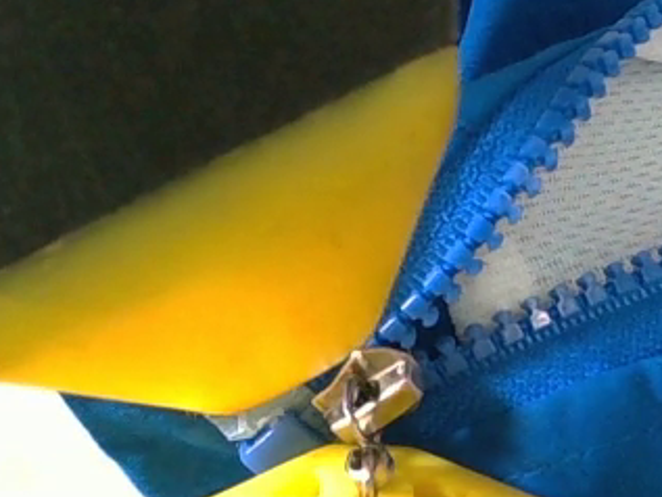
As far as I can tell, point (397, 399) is 3.8 inches from the camera.
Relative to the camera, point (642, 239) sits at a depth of 4.4 inches.
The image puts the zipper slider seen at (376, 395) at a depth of 3.8 inches.
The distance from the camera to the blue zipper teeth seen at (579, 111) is 4.2 inches.
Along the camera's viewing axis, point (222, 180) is 1.9 inches out.
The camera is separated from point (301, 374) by 3.0 inches.
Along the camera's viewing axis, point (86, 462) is 6.1 inches out.
